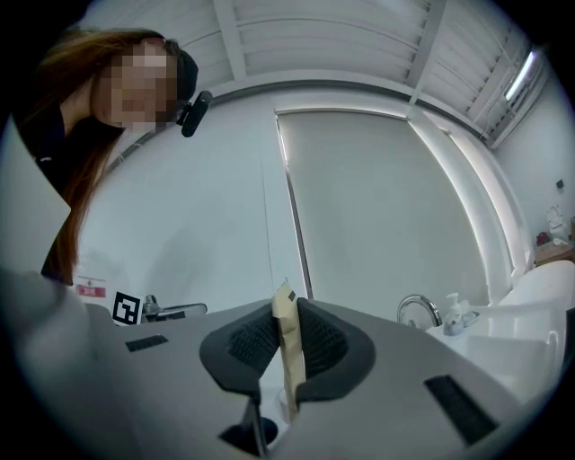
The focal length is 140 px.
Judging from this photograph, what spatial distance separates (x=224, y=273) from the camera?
0.44 m

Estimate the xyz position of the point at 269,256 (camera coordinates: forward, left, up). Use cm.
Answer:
(45.0, 6.4, -9.2)

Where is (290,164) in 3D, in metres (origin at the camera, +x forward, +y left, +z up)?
(0.821, -0.012, 0.414)

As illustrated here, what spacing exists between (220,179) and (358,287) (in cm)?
82.2

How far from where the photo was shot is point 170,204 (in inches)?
22.09

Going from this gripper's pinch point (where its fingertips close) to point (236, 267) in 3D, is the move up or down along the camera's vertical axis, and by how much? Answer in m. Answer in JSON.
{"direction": "down", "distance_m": 0.079}

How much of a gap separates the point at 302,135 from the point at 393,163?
2.465 ft

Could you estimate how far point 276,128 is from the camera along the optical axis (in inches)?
27.87

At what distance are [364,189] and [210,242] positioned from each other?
860 millimetres

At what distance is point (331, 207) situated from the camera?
707mm

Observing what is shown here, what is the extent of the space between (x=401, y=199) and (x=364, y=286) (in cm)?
62.1

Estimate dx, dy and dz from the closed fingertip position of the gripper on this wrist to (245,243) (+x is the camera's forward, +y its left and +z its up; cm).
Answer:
(36.6, 14.8, 0.4)

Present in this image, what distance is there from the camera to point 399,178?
0.78 m

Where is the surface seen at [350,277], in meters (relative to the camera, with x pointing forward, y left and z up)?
(0.577, -0.287, -0.222)

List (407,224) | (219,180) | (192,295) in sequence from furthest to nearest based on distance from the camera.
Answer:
1. (407,224)
2. (219,180)
3. (192,295)

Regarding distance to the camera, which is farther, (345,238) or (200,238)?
(345,238)

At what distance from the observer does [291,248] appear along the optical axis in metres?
0.46

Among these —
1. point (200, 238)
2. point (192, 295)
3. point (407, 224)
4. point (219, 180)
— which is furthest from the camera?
point (407, 224)

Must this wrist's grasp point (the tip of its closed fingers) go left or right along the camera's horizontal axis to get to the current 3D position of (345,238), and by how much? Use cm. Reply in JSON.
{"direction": "right", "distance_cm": 28.8}

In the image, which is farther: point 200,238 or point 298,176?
point 298,176

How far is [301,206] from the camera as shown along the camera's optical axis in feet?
2.34

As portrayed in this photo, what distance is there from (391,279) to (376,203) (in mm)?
434

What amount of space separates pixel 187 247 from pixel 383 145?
150.5cm

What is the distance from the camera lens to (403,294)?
0.53 metres

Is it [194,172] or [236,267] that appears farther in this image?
[194,172]

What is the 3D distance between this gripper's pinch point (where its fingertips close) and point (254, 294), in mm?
360

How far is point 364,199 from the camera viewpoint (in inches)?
28.49
